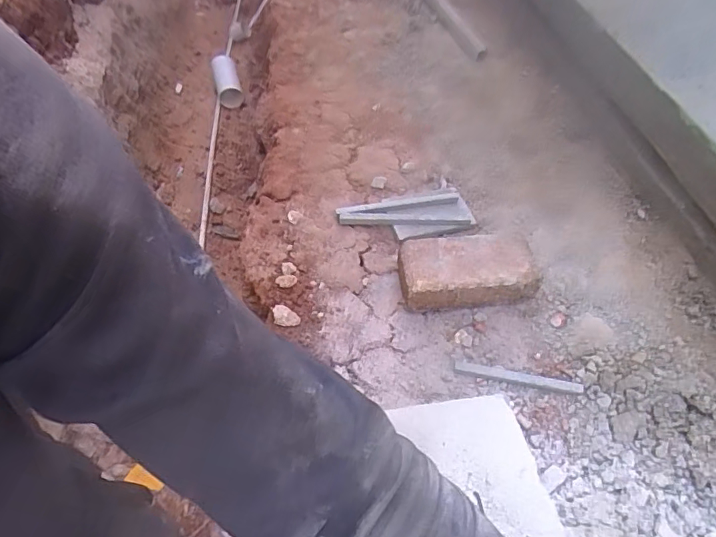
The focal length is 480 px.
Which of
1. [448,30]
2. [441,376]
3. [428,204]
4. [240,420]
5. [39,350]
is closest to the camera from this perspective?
[39,350]

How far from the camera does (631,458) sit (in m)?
0.597

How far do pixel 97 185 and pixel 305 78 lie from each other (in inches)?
44.03

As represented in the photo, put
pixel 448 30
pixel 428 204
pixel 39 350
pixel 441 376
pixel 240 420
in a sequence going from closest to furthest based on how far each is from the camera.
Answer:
pixel 39 350
pixel 240 420
pixel 441 376
pixel 428 204
pixel 448 30

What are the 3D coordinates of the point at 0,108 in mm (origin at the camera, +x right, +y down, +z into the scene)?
(-102, -46, 143)

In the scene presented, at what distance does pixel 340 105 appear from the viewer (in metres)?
1.082

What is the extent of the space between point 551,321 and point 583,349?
64mm

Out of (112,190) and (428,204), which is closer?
(112,190)

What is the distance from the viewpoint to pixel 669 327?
2.319ft

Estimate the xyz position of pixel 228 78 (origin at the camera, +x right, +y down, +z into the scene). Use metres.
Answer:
(-0.614, -0.903, 2.319)

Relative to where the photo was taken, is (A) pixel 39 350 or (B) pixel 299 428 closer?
(A) pixel 39 350

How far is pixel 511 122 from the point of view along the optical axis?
3.333 ft

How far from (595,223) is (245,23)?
92.73 inches

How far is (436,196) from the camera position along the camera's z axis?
871mm

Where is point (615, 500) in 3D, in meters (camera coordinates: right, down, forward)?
(0.315, 0.283, 0.565)

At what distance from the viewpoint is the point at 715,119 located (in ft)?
2.417

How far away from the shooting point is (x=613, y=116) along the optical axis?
0.959m

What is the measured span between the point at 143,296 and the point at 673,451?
68.1 cm

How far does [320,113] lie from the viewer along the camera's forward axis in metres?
1.066

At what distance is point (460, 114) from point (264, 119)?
43.1 cm

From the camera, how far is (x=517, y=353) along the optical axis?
70.0 cm

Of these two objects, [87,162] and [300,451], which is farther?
[300,451]

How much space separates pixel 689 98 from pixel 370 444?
2.794ft
